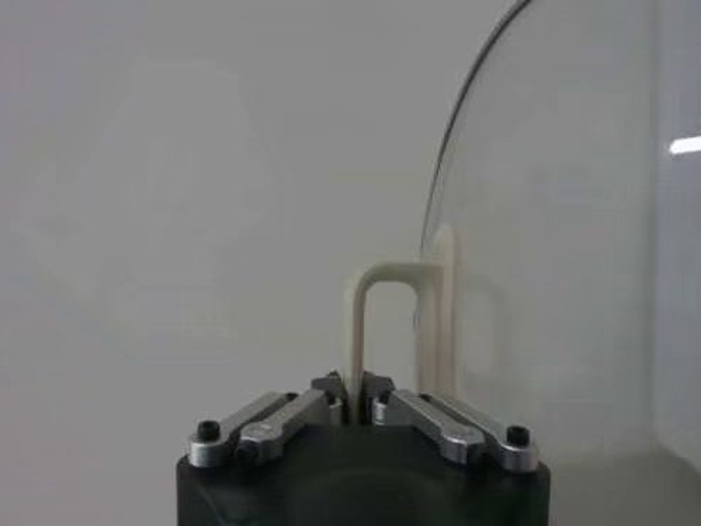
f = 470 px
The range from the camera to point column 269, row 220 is 57.6cm.
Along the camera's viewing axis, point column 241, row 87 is 57.2cm out.
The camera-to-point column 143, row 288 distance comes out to 59.8cm.
